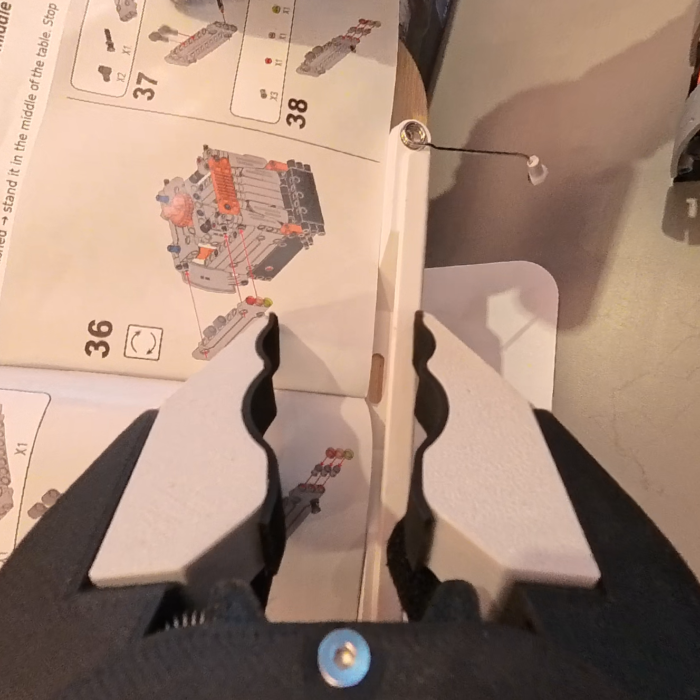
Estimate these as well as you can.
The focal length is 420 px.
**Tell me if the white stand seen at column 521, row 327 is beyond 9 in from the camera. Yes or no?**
Yes

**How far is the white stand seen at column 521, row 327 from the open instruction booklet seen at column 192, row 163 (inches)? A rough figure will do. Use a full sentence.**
The straight-line distance between the white stand seen at column 521, row 327 and the open instruction booklet seen at column 192, row 163 is 9 in.

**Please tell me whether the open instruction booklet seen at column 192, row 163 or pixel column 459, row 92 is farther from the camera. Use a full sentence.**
From the camera's viewpoint, the farther of the open instruction booklet seen at column 192, row 163 and pixel column 459, row 92 is pixel column 459, row 92.

